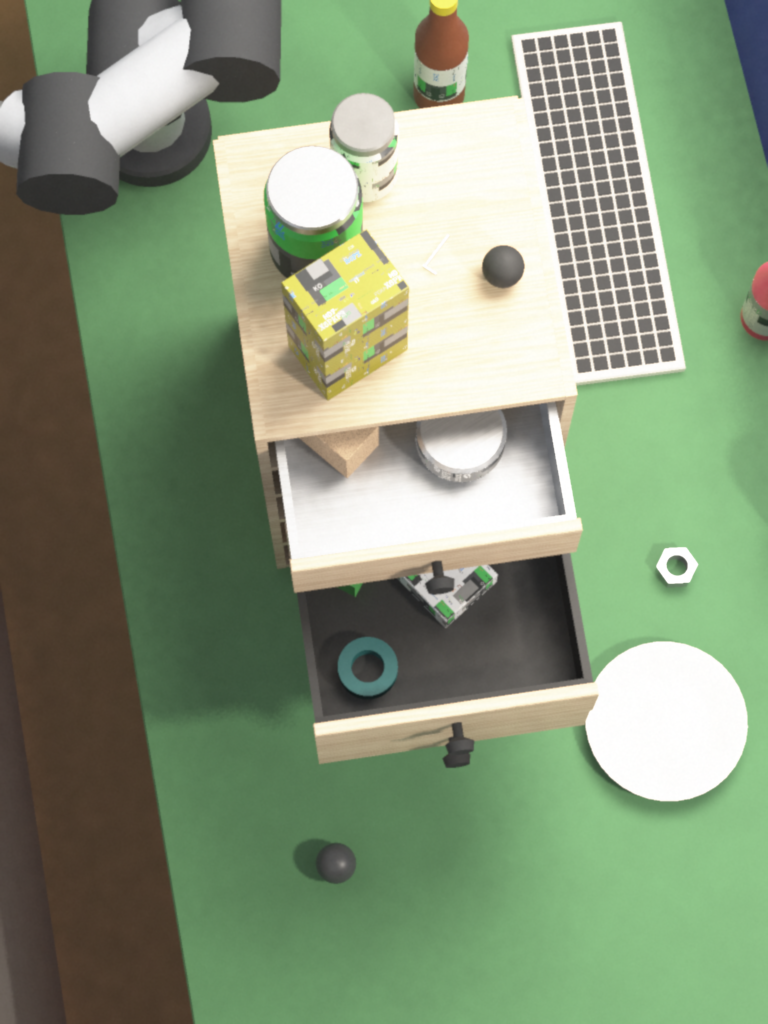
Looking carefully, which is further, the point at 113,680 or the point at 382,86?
the point at 113,680

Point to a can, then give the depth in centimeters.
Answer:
(462,444), 218.4 centimeters

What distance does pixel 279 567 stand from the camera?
256.3cm

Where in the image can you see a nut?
(683, 558)

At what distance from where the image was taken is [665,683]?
2527mm

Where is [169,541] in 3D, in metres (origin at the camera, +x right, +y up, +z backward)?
(-0.236, -0.032, -2.576)

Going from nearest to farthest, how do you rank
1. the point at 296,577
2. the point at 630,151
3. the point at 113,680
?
the point at 296,577 < the point at 630,151 < the point at 113,680

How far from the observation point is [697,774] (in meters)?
2.491

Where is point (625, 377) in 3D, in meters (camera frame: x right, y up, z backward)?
(0.270, 0.150, -2.622)

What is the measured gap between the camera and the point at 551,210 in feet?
8.754

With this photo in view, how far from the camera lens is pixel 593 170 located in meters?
2.685

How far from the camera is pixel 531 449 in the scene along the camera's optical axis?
2220 millimetres

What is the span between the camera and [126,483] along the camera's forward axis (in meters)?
2.595

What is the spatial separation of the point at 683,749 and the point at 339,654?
457 millimetres

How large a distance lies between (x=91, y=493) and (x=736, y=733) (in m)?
1.196

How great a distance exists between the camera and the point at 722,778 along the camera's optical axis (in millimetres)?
2479

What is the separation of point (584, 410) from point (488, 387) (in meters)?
0.489

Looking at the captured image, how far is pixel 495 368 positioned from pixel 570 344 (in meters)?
0.489

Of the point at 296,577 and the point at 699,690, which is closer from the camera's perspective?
the point at 296,577
